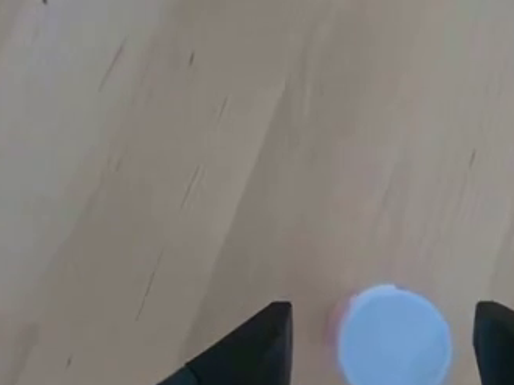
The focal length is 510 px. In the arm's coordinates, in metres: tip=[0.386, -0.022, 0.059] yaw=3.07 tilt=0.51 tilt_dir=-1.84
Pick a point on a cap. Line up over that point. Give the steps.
Cap: pixel (394, 346)
Going straight down, the gripper lands at: (372, 336)
Error right in the picture ≈ 0.005 m
Error up in the picture ≈ -0.003 m
Picture right, in the arm's axes = (cos(yaw), sin(yaw)) = (cos(3.07), sin(3.07)) = (-0.997, 0.072)
Picture up, in the arm's axes = (-sin(yaw), cos(yaw)) = (-0.072, -0.997)
Move = error right · picture right + error up · picture up = 0.005 · (-0.997, 0.072) + (-0.003) · (-0.072, -0.997) = (-0.005, 0.003) m
Target = tip + move = (0.386, -0.022) + (-0.005, 0.003) = (0.381, -0.019) m
Length of the move = √((-0.005)² + 0.003²) = 0.006 m
Already lined up (within 0.02 m)? 0.006 < 0.02, so yes
